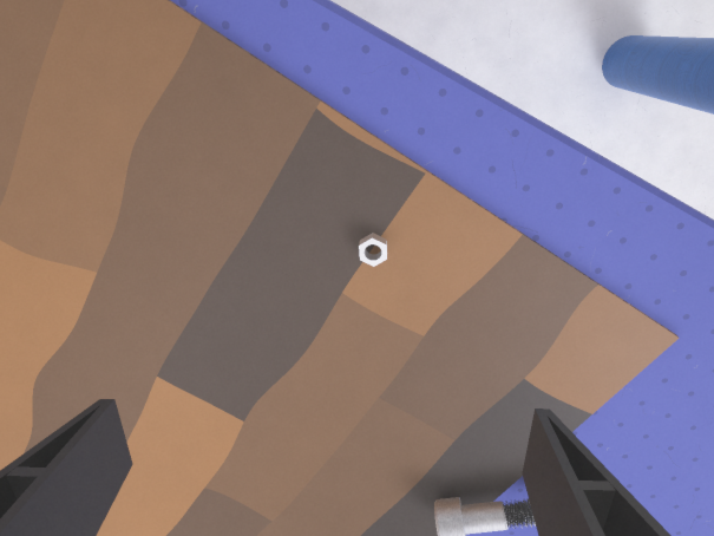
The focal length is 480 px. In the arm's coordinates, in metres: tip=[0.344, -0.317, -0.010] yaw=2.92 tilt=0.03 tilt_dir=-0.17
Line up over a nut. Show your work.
Nut: pixel (373, 257)
Spot straight below the gripper: (360, 249)
Gap right in the image ≈ 0.004 m
Gap up in the image ≈ -0.005 m
Image right, in the arm's axes = (cos(yaw), sin(yaw)) = (cos(2.92), sin(2.92)) = (-0.976, 0.220)
Image up, in the arm's axes = (-sin(yaw), cos(yaw)) = (-0.220, -0.976)
Move = gap right × image right + gap up × image up = 0.004 × (-0.976, 0.220) + (-0.005) × (-0.220, -0.976) = (-0.003, 0.006) m
Goal = tip + move = (0.344, -0.317) + (-0.003, 0.006) = (0.341, -0.311) m
Length of the move = √((-0.003)² + 0.006²) = 0.007 m
Lined up before the move (within 0.02 m)? 0.007 < 0.02, so yes
